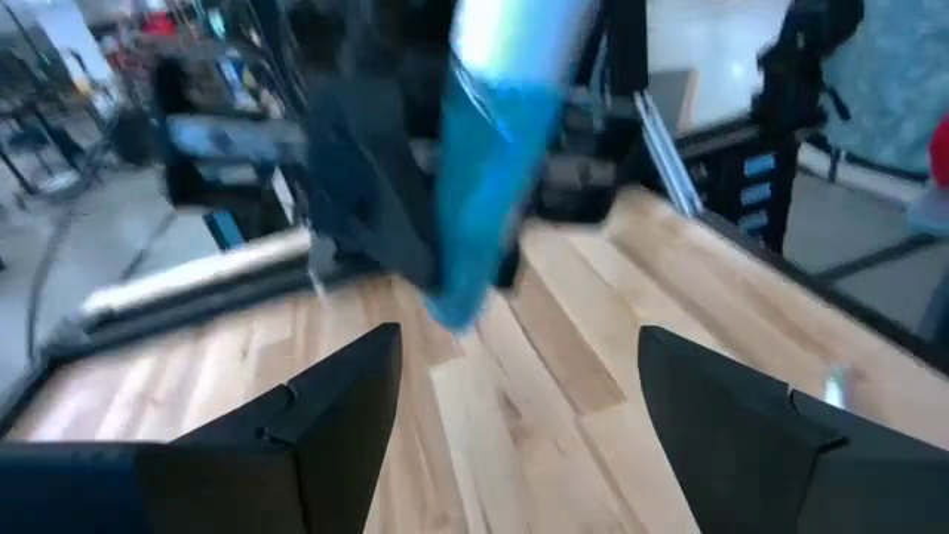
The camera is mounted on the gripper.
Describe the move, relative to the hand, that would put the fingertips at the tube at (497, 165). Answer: Left: 0.6 centimeters, up: 4.2 centimeters, forward: 0.7 centimeters.
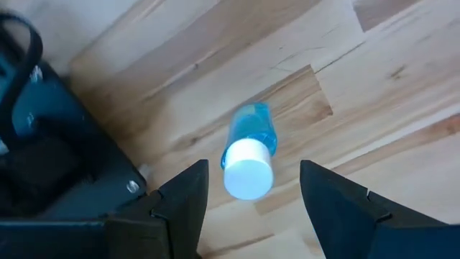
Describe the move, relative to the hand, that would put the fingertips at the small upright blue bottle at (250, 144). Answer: Left: 0.1 centimeters, up: 1.3 centimeters, forward: 0.4 centimeters.
